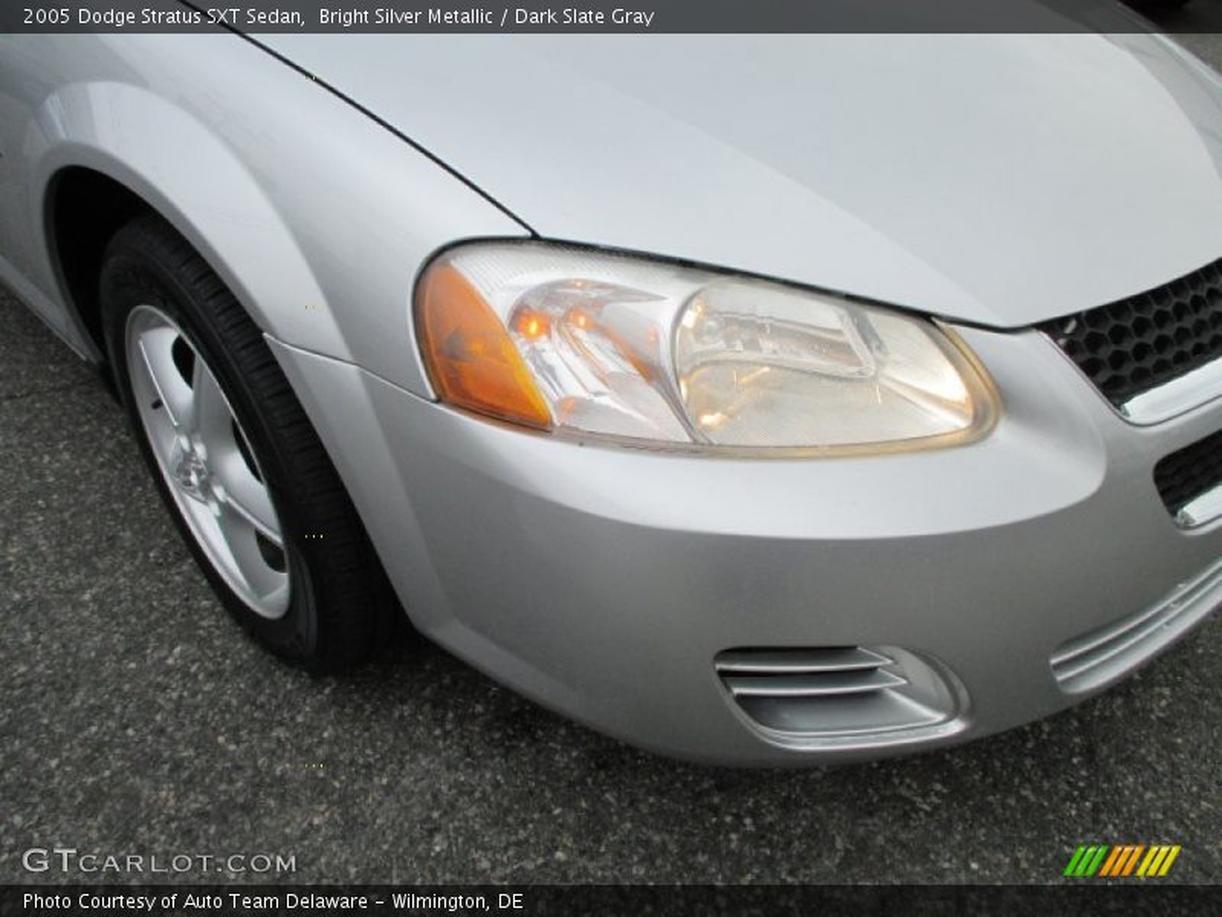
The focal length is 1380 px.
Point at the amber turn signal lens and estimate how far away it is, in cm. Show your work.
Position in the image: (474, 352)
Opposite edges: (422, 278), (541, 428)
Apparent size = √((541 - 422)² + (428 - 278)²) = 191 px
True size ≈ 17.6 cm
Depth = focal length · true size / apparent size = 1380 · 17.6 / 191 = 127.2 cm
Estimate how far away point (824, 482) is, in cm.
124.1
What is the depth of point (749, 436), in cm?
126.2
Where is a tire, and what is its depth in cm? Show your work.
Position in the image: (231, 466)
Opposite edges: (121, 231), (347, 665)
Apparent size = √((347 - 121)² + (665 - 231)²) = 489 px
True size ≈ 56.4 cm
Depth = focal length · true size / apparent size = 1380 · 56.4 / 489 = 159.2 cm
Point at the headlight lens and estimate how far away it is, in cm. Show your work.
Position in the image: (686, 353)
Opposite edges: (416, 317), (993, 399)
Apparent size = √((993 - 416)² + (399 - 317)²) = 583 px
True size ≈ 53.8 cm
Depth = focal length · true size / apparent size = 1380 · 53.8 / 583 = 127.3 cm
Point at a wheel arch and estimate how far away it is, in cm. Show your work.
Position in the image: (179, 196)
Opposite edges: (38, 123), (347, 352)
Apparent size = √((347 - 38)² + (352 - 123)²) = 385 px
True size ≈ 39.9 cm
Depth = focal length · true size / apparent size = 1380 · 39.9 / 385 = 143.0 cm
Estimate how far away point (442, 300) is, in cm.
127.3
